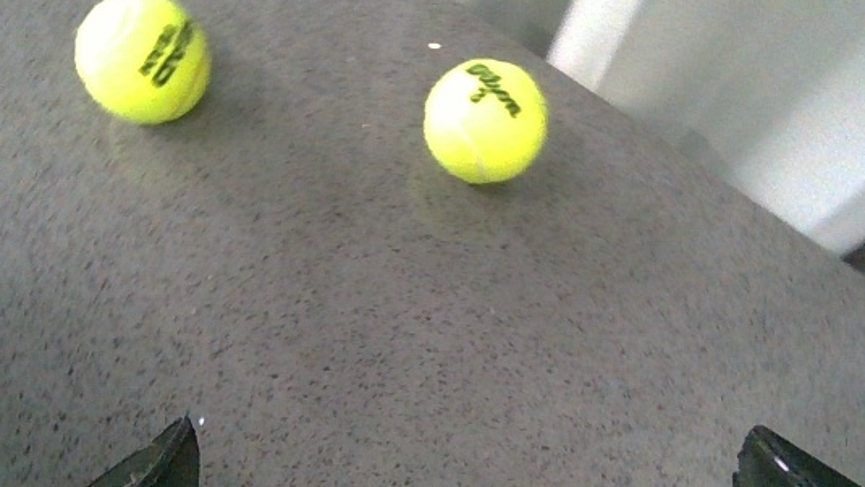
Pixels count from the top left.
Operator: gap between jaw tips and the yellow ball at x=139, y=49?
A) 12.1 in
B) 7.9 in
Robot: A
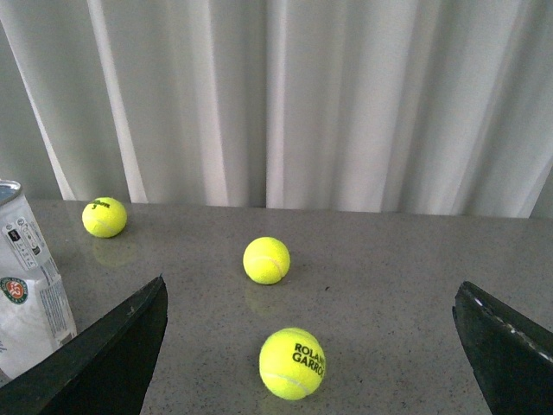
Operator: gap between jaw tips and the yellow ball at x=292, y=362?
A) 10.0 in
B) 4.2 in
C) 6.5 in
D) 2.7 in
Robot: A
